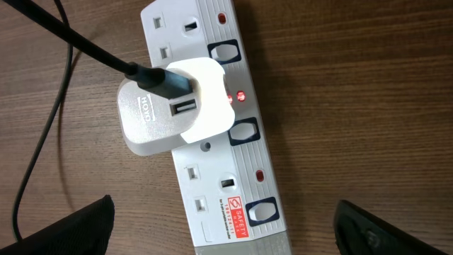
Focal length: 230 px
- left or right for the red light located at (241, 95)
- right
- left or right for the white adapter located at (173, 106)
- left
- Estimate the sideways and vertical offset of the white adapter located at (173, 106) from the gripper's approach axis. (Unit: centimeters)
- left: 2.8 centimeters / up: 2.9 centimeters
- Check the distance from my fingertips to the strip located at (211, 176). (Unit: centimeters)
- ~6.0 centimeters
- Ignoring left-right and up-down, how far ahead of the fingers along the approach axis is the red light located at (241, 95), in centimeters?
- ~7.6 centimeters
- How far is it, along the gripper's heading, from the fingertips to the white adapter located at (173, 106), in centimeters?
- ~4.6 centimeters
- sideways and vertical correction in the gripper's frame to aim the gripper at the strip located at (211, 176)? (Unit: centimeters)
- left: 0.8 centimeters / down: 2.3 centimeters
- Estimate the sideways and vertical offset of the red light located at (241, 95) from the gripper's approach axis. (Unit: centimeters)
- right: 1.1 centimeters / up: 2.6 centimeters
